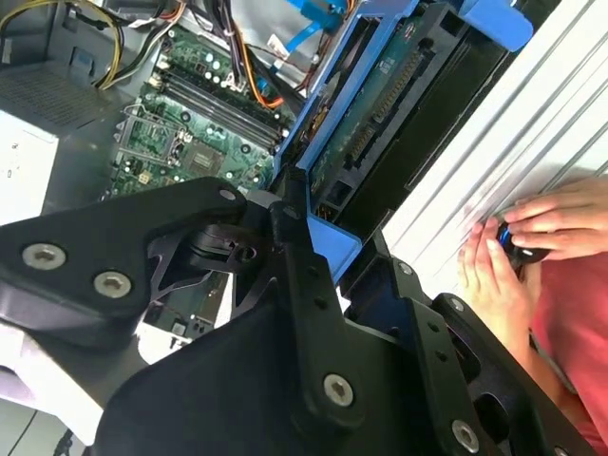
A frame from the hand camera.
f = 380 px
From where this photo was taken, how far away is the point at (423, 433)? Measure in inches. 2.7 inches
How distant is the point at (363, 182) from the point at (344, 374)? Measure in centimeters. 7.4 centimeters
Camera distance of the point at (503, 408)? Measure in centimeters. 9.3 centimeters
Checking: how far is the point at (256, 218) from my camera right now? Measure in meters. 0.117 meters
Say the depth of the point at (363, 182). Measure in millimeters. 127 millimeters
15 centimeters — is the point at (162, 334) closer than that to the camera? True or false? False
